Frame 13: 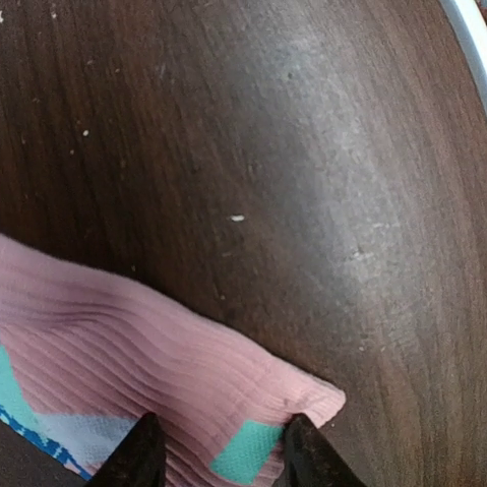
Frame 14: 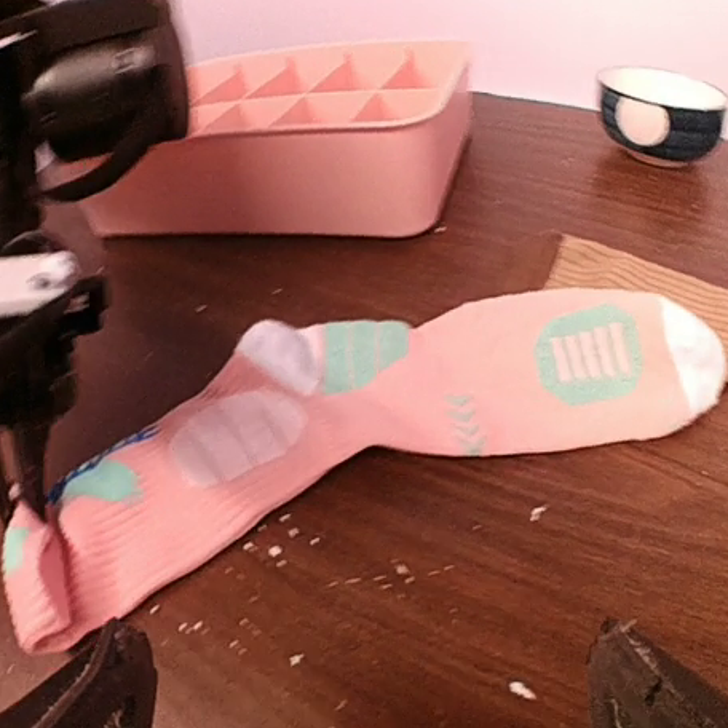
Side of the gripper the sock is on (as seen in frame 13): left
